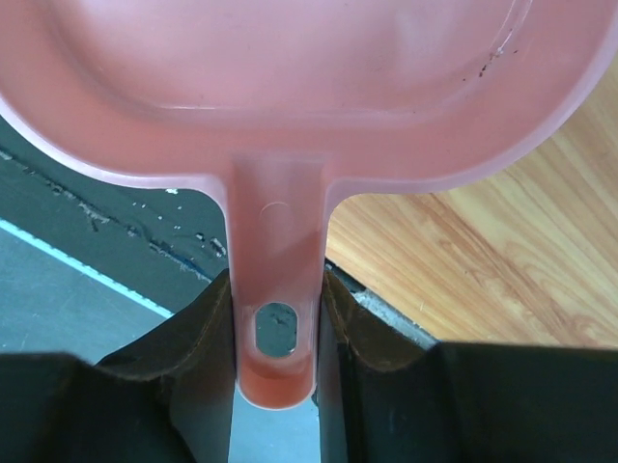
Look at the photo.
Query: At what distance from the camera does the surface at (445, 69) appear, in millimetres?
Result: 112 millimetres
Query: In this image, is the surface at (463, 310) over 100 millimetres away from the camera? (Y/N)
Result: Y
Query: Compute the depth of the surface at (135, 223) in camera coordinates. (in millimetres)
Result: 215 millimetres
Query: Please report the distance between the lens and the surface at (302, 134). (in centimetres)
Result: 11.1 centimetres
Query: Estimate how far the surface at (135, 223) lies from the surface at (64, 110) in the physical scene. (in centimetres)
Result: 12.5 centimetres
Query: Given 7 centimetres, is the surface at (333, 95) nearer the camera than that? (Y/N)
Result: N
